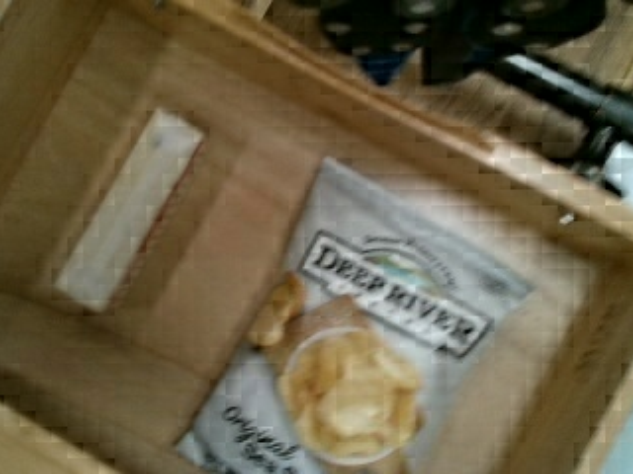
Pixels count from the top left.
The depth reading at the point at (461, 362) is 330 millimeters.
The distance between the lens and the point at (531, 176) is 276 millimeters.
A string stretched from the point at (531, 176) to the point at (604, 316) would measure 99 millimeters.
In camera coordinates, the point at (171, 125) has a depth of 336 millimeters.
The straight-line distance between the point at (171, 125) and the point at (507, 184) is 180 millimeters.
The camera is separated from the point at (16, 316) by 365 millimeters.
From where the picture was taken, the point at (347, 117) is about 327 millimeters away.
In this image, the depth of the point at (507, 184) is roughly 292 millimeters.
